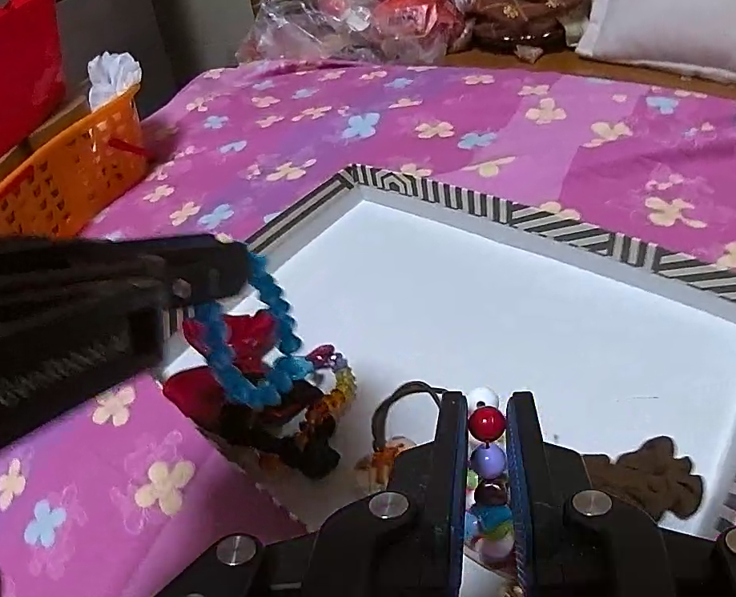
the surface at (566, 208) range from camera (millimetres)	347
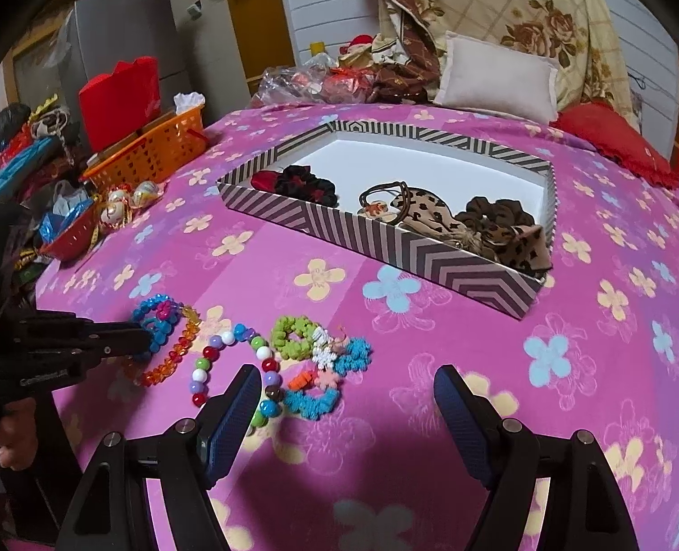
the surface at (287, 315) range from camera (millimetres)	167
